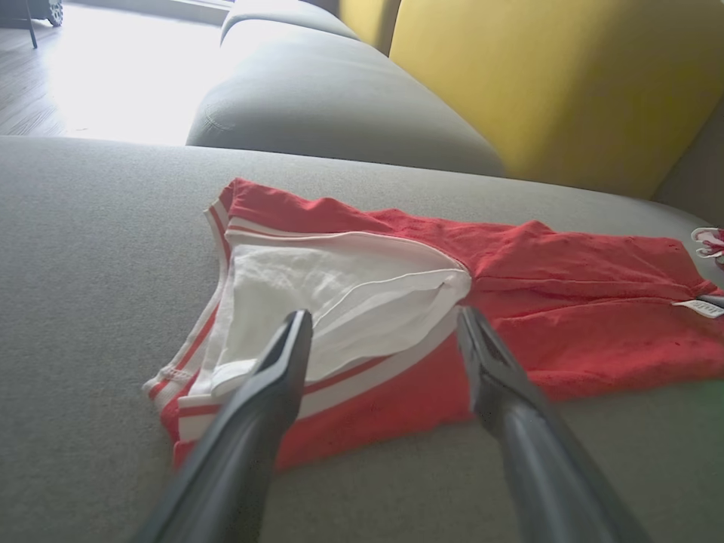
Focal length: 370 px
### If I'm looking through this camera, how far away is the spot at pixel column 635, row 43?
Close to 0.523 metres.

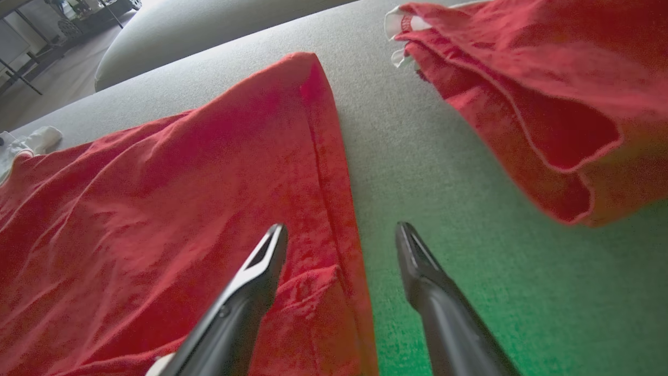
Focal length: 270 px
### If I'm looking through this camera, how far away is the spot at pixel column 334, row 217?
Close to 0.129 metres.

